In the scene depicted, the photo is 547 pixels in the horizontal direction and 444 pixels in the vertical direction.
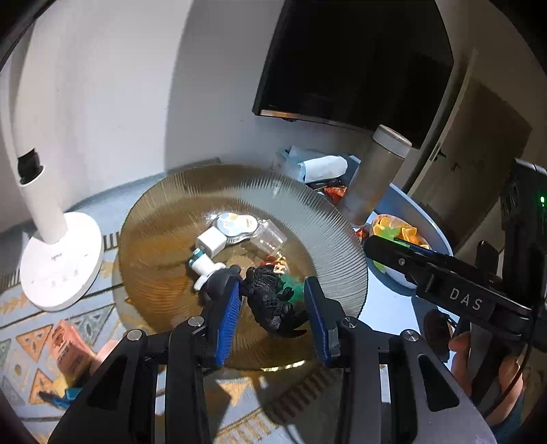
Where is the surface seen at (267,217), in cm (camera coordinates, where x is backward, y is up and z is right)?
(-33.3, 1.7, -0.6)

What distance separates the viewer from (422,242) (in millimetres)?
379

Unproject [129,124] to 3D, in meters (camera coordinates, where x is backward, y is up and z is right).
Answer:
(-0.223, 0.147, -0.203)

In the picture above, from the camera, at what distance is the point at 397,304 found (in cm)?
28.0

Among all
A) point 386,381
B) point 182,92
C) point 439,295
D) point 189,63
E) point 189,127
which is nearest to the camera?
point 439,295

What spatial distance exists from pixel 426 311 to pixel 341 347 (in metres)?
0.348

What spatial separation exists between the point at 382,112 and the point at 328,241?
353mm

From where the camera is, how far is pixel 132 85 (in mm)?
186

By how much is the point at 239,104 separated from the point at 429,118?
2.683 ft

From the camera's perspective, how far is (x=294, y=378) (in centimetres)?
17.5

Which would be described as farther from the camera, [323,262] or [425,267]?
[323,262]

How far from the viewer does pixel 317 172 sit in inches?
17.01

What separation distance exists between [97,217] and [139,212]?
13.1 centimetres

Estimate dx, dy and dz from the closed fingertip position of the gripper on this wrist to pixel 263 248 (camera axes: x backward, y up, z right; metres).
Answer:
(-0.145, 0.007, -0.010)

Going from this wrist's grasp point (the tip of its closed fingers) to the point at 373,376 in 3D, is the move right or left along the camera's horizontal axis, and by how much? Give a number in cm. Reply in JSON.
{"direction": "right", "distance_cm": 3.1}

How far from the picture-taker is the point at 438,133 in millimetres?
1087

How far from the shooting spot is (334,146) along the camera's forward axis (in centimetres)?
54.6

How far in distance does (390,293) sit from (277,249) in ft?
0.680

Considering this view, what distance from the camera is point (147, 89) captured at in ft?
0.674

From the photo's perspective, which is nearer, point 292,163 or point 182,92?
point 182,92

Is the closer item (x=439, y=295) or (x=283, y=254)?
(x=439, y=295)

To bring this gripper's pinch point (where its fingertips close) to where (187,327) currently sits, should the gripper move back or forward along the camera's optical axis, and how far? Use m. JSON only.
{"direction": "back", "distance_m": 0.058}

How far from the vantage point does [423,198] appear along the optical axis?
1.565 metres

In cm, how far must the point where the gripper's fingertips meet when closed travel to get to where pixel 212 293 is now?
9.6

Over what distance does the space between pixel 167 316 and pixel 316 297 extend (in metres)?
0.153

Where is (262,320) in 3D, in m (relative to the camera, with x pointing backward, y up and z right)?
(-0.116, -0.055, -0.005)

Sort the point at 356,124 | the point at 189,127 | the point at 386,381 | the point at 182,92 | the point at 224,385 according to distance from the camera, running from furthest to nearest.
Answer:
the point at 356,124, the point at 189,127, the point at 182,92, the point at 386,381, the point at 224,385
